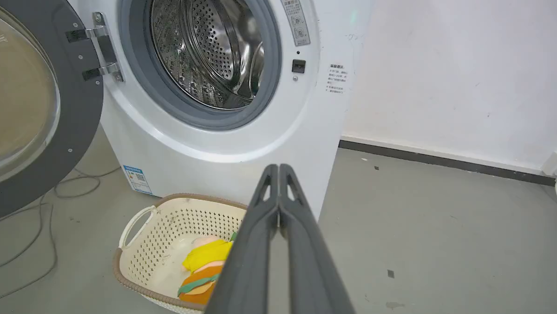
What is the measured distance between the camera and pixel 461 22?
676 millimetres

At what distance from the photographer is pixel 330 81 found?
0.385 m

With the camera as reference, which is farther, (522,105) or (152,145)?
(522,105)

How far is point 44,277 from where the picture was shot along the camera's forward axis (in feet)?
1.760

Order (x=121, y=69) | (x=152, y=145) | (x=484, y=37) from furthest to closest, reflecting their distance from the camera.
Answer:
(x=484, y=37) > (x=152, y=145) > (x=121, y=69)

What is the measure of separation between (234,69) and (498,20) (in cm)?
82.9

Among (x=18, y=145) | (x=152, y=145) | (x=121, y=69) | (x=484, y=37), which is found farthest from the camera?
(x=484, y=37)

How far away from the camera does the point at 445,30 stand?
0.698 meters

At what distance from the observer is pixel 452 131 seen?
87.4 cm

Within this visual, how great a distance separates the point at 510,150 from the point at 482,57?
0.402 metres

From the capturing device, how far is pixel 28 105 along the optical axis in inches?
14.59

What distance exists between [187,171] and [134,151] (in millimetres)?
164

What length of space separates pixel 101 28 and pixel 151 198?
0.518 meters

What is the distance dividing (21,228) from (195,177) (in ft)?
1.905

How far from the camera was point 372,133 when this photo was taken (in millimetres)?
961

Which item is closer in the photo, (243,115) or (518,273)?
(243,115)

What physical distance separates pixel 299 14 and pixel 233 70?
1.711 feet

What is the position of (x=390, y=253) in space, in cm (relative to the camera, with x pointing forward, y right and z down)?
(64.7, 31.8, 27.4)

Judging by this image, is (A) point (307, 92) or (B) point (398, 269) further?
(B) point (398, 269)

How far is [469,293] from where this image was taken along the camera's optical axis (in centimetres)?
56.2

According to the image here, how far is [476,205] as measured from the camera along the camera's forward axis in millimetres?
805

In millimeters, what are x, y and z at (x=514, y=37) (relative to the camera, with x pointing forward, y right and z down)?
(661, 710, -358)

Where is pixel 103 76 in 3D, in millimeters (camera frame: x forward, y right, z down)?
(506, -400, -184)
